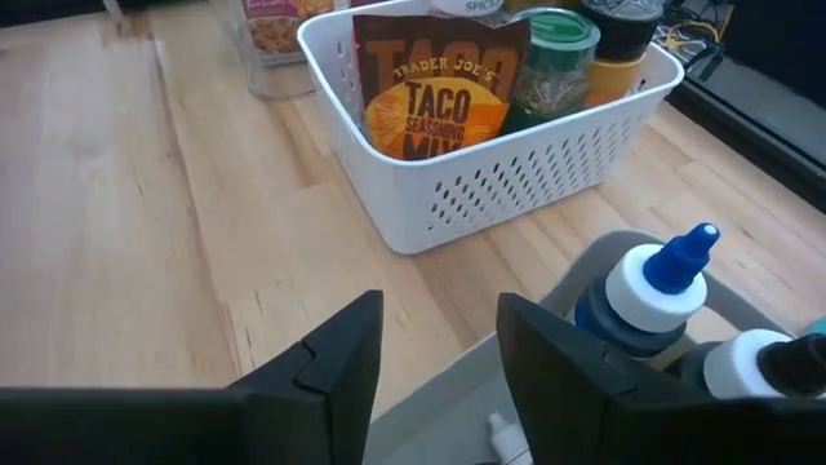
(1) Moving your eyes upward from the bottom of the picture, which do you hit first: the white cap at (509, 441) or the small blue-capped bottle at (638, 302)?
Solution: the white cap
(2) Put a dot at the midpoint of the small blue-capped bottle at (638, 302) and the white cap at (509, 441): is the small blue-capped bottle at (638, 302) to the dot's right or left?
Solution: right
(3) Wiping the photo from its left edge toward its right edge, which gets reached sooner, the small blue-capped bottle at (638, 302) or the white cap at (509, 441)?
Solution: the white cap
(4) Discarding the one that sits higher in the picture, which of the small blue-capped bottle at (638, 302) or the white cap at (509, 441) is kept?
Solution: the white cap
